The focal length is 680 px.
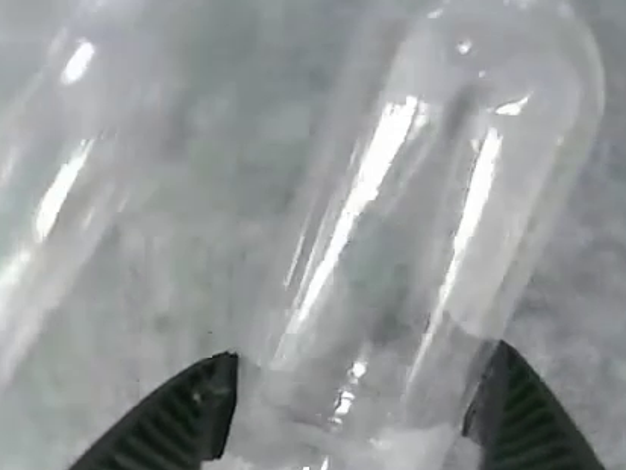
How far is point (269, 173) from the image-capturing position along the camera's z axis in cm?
13.6

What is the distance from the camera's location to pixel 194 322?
14.4cm

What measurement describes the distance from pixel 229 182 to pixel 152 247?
0.069 feet

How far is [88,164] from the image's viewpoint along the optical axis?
0.452 feet

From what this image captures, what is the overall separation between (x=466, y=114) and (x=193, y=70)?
0.05 metres

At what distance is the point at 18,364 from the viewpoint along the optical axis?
0.15 metres

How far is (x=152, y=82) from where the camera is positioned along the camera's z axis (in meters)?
0.13

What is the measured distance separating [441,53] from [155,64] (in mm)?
54

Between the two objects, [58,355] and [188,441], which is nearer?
[188,441]

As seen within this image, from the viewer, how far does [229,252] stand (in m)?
0.14

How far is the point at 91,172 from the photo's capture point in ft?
0.45

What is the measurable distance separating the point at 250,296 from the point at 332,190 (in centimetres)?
2.9

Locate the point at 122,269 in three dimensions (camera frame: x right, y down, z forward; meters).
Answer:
(-0.039, 0.007, 0.142)

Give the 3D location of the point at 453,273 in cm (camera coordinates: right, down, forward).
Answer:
(2.8, 0.8, 13.3)

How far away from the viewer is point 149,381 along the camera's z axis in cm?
14.8

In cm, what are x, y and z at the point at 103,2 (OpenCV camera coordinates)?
(-3.9, -4.3, 13.2)

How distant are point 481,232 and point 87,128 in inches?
3.11

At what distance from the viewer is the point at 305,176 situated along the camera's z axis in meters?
0.13

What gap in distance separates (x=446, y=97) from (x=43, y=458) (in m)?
0.12
